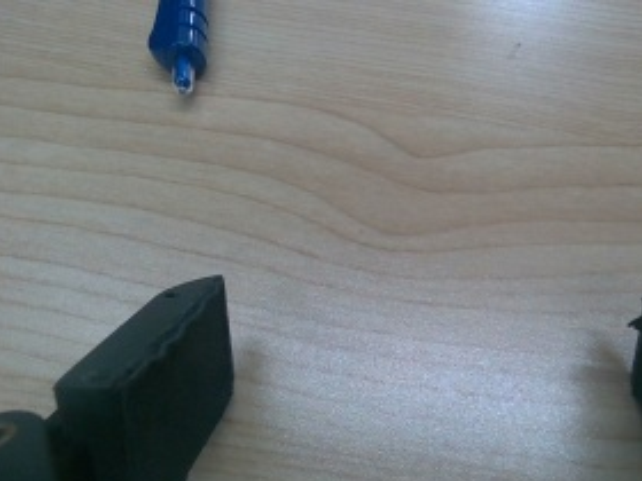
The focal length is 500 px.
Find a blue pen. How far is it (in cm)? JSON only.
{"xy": [177, 35], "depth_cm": 14.0}
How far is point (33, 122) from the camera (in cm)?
13.7
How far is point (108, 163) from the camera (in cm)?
13.0
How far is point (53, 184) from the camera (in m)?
0.127
